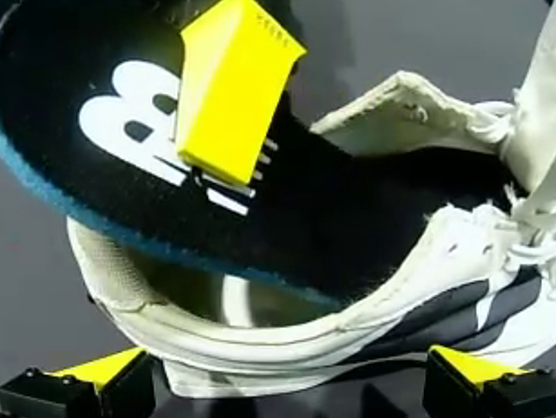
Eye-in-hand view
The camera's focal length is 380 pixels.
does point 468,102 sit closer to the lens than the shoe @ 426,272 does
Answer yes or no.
no
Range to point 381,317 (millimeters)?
101mm
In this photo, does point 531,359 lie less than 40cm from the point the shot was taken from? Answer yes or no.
yes
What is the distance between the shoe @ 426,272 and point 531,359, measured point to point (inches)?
4.7in
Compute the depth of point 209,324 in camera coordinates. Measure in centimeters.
11.4cm
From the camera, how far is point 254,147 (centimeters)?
8.5cm
